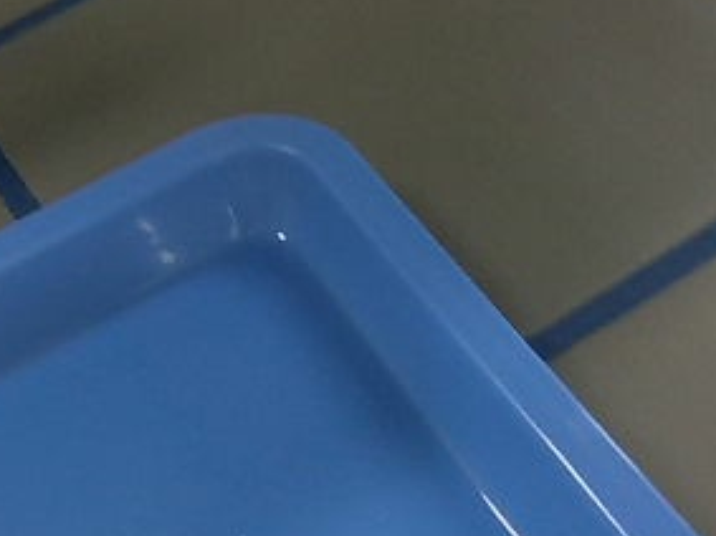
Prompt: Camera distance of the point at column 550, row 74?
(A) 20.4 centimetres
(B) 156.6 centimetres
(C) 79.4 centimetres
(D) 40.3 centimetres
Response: D

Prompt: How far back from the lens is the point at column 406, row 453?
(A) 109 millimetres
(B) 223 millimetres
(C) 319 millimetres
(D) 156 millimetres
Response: C

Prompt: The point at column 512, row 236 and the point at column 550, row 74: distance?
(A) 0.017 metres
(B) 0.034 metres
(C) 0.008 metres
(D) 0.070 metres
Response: D

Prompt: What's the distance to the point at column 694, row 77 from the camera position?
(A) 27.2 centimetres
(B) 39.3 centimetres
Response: B

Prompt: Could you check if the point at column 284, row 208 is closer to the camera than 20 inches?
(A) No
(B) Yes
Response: B

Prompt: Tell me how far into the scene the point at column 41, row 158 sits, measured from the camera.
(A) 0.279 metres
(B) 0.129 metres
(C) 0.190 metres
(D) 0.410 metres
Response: D

